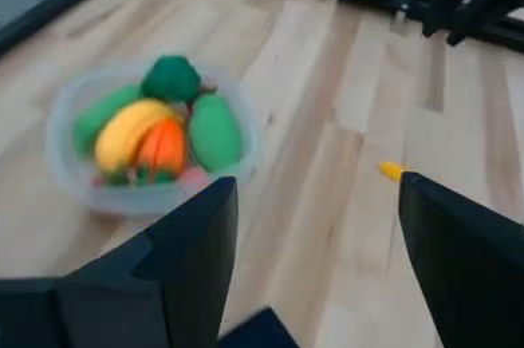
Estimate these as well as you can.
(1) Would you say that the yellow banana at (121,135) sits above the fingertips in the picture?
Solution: Yes.
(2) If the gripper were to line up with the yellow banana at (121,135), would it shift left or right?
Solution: It's left for the yellow banana at (121,135).
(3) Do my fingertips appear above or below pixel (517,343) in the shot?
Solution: The fingertips appear above pixel (517,343) in the shot.
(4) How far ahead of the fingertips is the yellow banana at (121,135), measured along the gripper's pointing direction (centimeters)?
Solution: Roughly 25cm.
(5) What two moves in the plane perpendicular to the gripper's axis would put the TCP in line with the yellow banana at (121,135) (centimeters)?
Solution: You'd move 14cm left and 9cm down.
